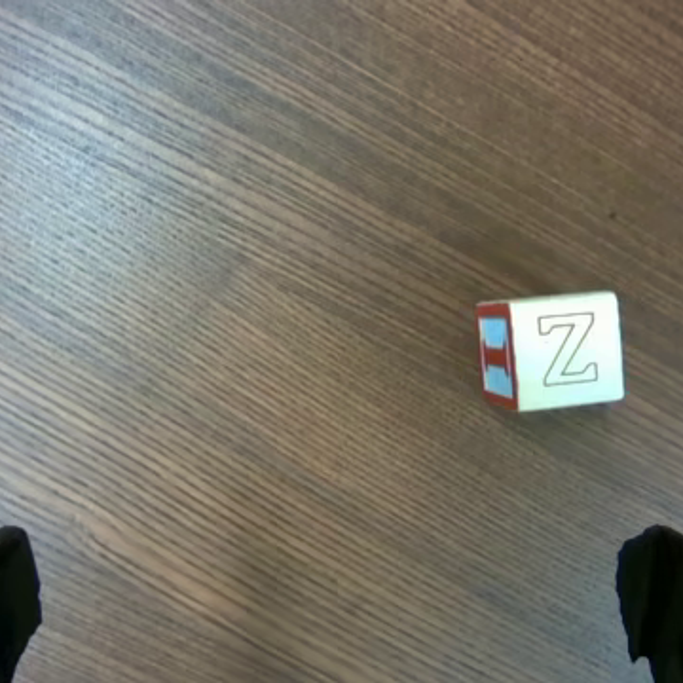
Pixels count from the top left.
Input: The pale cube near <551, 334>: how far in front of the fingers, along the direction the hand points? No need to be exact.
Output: 8 cm
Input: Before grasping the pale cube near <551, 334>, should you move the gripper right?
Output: yes
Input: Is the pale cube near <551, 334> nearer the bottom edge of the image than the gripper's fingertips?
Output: no
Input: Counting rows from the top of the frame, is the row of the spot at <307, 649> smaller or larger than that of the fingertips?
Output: larger
